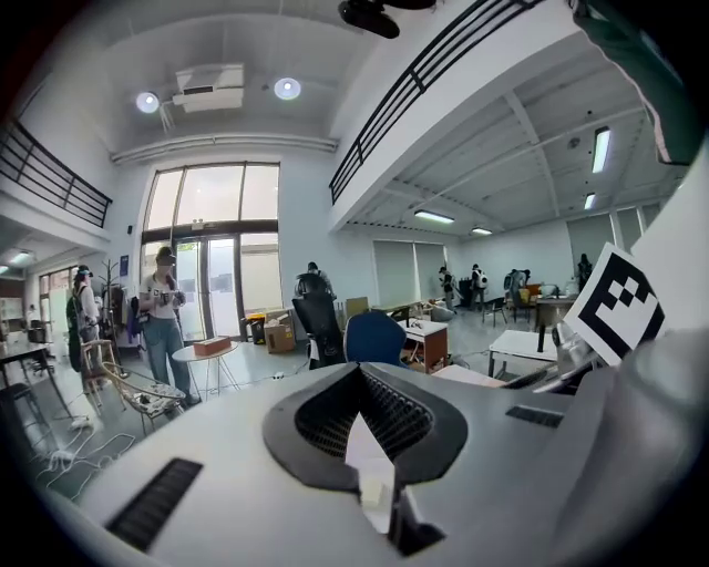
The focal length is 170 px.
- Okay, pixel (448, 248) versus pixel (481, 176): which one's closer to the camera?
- Between pixel (448, 248) and pixel (481, 176), the lens is nearest to pixel (481, 176).
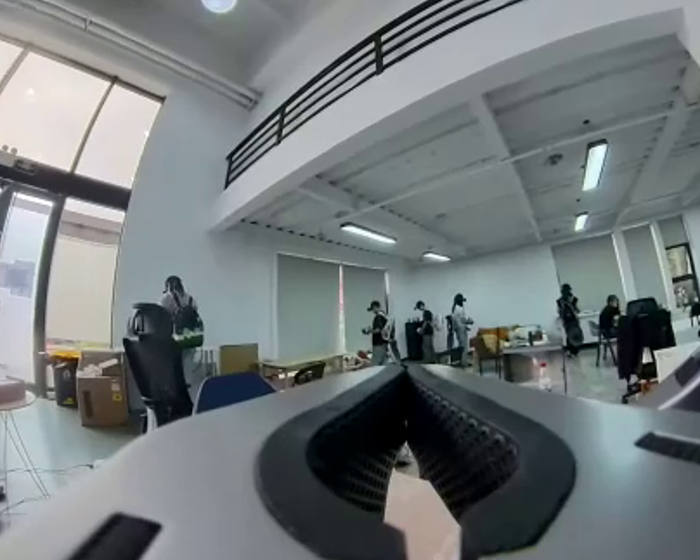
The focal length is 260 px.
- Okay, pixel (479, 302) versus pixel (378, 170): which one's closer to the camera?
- Between pixel (479, 302) and pixel (378, 170), the lens is nearest to pixel (378, 170).
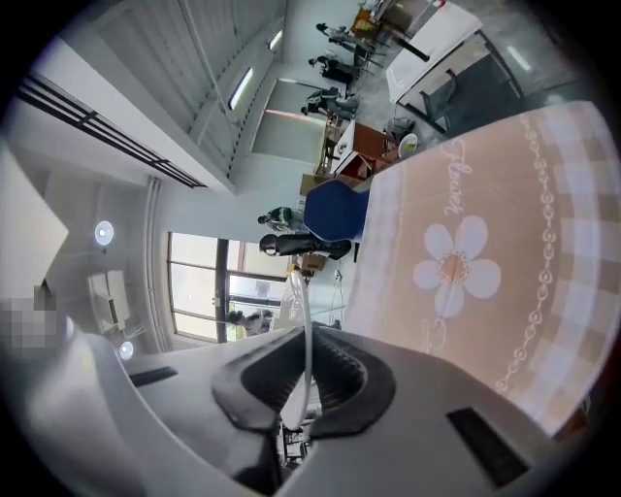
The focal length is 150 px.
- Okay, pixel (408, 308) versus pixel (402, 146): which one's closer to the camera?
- Between pixel (408, 308) and pixel (402, 146), the lens is nearest to pixel (408, 308).
